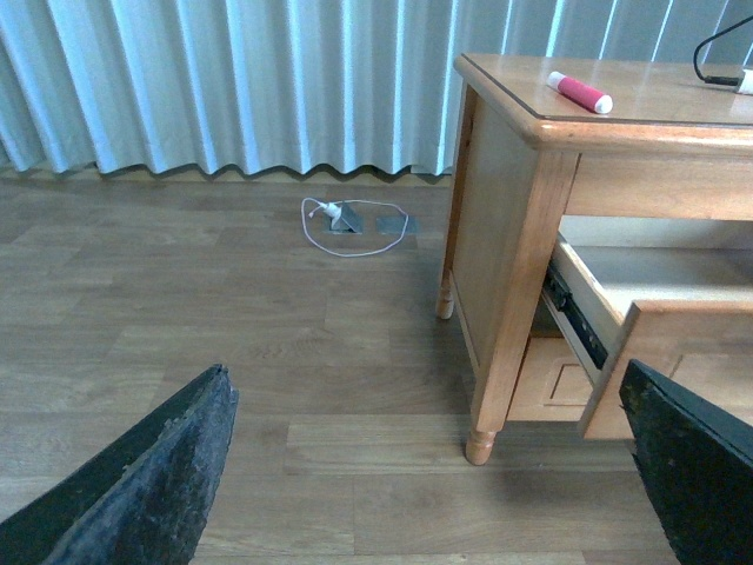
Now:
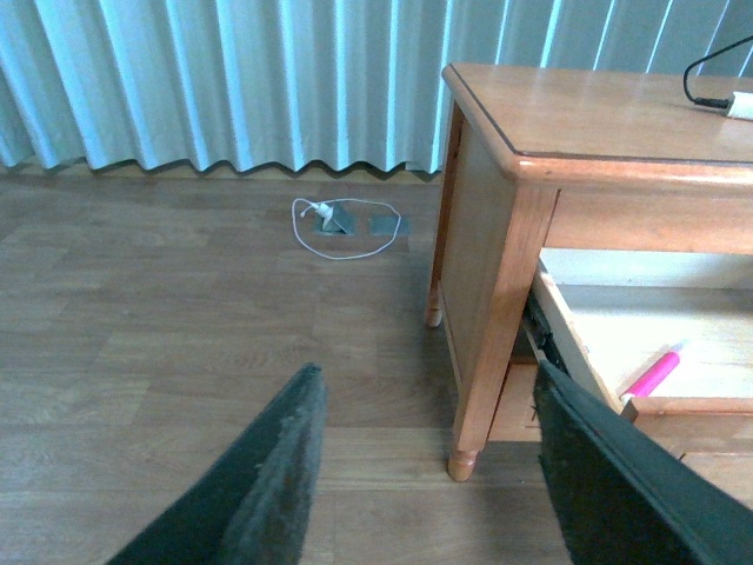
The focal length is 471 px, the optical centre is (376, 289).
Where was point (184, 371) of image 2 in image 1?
[198, 362]
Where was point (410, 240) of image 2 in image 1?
[418, 238]
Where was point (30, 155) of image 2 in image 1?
[40, 160]
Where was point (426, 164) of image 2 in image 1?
[432, 166]
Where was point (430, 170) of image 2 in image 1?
[436, 172]
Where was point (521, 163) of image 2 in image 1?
[544, 126]
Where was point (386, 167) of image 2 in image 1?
[392, 170]
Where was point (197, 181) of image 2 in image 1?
[205, 184]
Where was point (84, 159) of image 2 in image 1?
[94, 164]
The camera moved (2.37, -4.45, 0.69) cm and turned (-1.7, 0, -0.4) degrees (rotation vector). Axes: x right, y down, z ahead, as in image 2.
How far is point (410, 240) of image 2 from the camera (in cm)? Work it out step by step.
In image 1: (418, 238)
Lens distortion: small
With the camera's turn undone = (418, 238) rotated by (1.7, 0, 0.4) degrees = (419, 224)
Disparity in y = 224 − 240 = -16 px
Pixels from centre = 224 − 289 = -65 px
Depth = (focal length × move down − pixels from centre × move ahead) ÷ disparity = (471 × (-4.45) − (-65) × 0.69) ÷ (-16) = (-2095.95 − (-44.85)) ÷ (-16) = -2051.1 ÷ (-16) = 128.2 cm
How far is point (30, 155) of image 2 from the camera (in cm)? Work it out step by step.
In image 1: (40, 160)
Lens distortion: small
With the camera's turn undone = (40, 160) rotated by (1.7, 0, 0.4) degrees = (38, 142)
Disparity in y = 142 − 155 = -13 px
Pixels from centre = 142 − 289 = -147 px
Depth = (focal length × move down − pixels from centre × move ahead) ÷ disparity = (471 × (-4.45) − (-147) × 0.69) ÷ (-13) = (-2095.95 − (-101.43)) ÷ (-13) = -1994.52 ÷ (-13) = 153.4 cm
